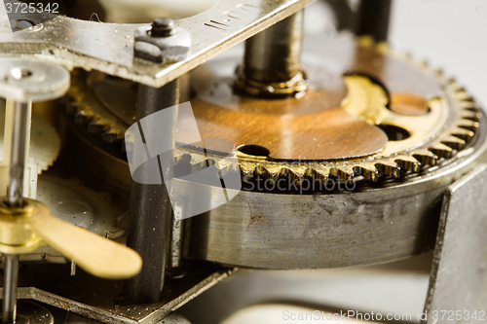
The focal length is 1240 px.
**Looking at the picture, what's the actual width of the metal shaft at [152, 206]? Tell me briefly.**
Maybe 0.4 centimetres.

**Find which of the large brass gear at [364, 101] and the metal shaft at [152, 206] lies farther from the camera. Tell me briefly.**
The large brass gear is deeper.

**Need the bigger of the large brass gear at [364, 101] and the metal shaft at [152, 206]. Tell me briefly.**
The large brass gear.

